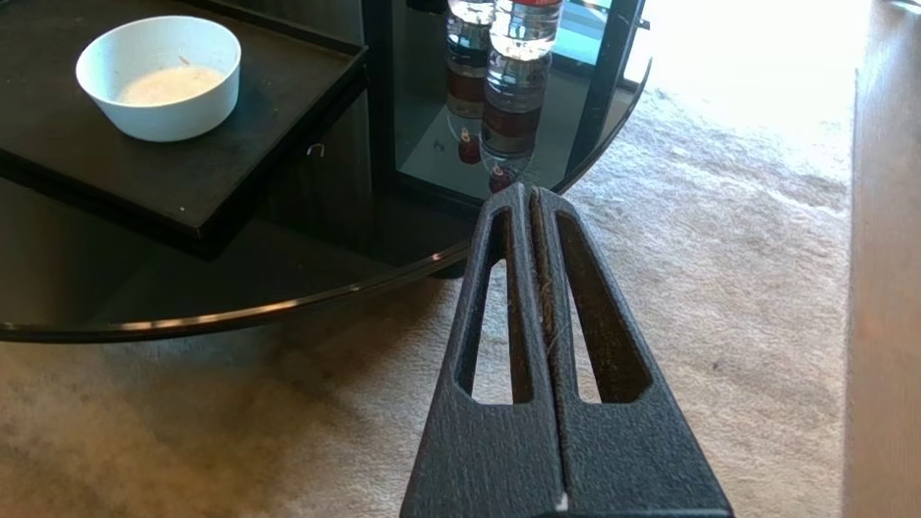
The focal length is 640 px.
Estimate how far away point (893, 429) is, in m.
0.875
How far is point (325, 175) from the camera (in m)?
0.485
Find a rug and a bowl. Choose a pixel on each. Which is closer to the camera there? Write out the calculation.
Rug: pixel (221, 444), depth ≈ 77.8 cm
Bowl: pixel (159, 67), depth ≈ 54.2 cm
Compare the depths: 54.2 < 77.8
Closer: bowl
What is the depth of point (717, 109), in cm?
130.4
